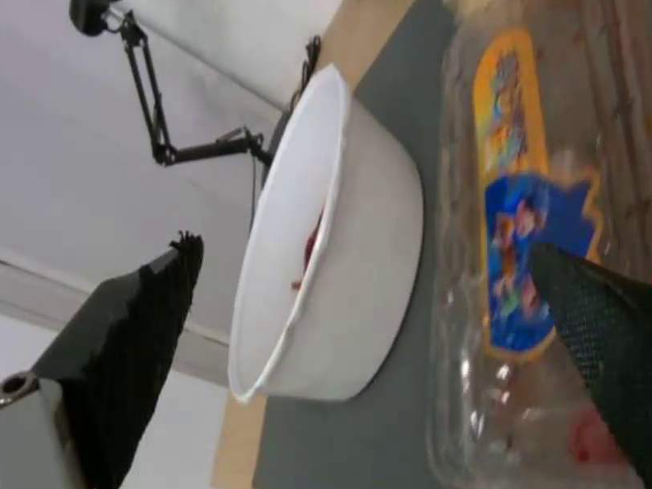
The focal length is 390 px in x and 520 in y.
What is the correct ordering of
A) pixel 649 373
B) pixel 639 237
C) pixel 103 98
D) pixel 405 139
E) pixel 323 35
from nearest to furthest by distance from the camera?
pixel 649 373 → pixel 639 237 → pixel 405 139 → pixel 323 35 → pixel 103 98

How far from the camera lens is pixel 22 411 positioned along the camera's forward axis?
0.067 meters

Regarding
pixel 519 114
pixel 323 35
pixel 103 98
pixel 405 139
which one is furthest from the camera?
pixel 103 98

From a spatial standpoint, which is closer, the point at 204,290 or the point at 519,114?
the point at 519,114

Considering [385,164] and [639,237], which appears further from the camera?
[385,164]

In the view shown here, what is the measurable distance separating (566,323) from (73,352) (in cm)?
11.8

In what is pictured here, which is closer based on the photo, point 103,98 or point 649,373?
point 649,373

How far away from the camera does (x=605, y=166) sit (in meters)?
0.184

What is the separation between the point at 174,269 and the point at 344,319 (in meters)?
0.178

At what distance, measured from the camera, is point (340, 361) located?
29.4cm

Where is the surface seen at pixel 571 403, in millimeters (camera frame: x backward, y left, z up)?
(-154, -99, -48)

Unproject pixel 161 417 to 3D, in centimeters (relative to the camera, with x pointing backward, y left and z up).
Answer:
(-89.1, 37.0, -29.3)

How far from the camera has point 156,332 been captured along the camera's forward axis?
99 mm

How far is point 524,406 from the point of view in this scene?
172mm

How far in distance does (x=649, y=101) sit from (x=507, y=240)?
0.078 m

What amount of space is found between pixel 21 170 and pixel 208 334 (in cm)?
51.4

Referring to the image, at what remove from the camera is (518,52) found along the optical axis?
0.230 meters

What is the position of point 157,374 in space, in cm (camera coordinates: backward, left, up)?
(-9.9, 4.2, -2.4)

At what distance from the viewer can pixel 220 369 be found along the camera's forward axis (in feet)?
3.301

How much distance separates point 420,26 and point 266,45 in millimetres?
591

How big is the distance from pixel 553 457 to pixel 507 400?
30 millimetres

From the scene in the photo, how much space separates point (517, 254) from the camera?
193mm

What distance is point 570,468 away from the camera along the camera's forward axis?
0.475 ft
